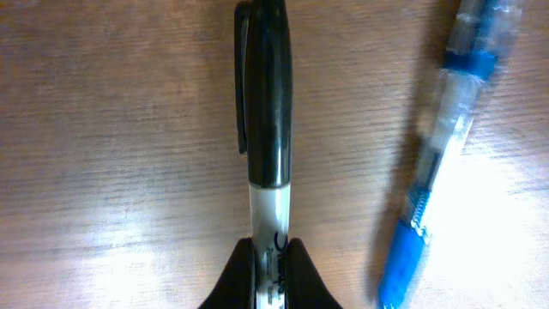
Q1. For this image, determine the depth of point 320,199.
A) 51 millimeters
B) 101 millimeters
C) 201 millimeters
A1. B) 101 millimeters

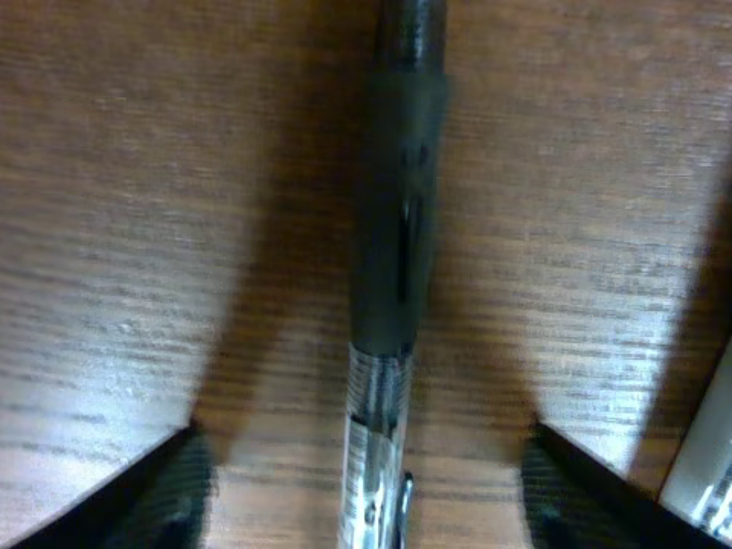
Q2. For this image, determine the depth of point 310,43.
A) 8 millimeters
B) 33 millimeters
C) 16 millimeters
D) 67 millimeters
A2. D) 67 millimeters

